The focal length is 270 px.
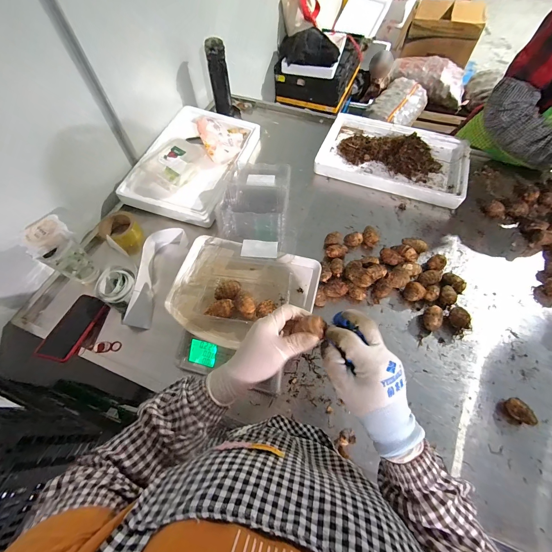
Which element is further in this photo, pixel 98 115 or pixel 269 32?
pixel 269 32

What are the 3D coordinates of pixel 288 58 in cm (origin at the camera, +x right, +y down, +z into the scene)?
(6.9, -124.6, 155.9)

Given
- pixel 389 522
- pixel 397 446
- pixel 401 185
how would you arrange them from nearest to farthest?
pixel 389 522, pixel 397 446, pixel 401 185

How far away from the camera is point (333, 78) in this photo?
5.283 ft

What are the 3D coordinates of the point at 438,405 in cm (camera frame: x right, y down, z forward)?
(35.4, 28.2, 59.2)

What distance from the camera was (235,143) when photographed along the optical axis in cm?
95.1

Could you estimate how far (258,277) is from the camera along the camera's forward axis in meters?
0.593

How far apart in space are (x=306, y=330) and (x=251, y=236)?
39.2cm

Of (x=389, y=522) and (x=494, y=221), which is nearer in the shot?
(x=389, y=522)

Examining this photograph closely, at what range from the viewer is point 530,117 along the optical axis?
75.8 cm

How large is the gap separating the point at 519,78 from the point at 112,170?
3.871 ft

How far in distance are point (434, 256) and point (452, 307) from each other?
14.2 centimetres

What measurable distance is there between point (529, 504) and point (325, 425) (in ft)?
1.295

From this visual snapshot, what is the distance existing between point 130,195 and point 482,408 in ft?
3.405

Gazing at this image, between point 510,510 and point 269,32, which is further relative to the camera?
point 269,32

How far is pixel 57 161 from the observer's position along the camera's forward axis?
2.238ft

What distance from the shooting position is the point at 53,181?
2.238 feet

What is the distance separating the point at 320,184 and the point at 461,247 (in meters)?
0.467

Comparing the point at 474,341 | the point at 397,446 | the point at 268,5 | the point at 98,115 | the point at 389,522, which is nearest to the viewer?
the point at 389,522

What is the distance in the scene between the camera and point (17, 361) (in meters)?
0.677

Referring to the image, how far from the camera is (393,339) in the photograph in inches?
26.38

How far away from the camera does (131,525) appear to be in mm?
198

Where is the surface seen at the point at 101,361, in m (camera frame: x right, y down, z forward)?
(-0.391, 0.192, 0.610)
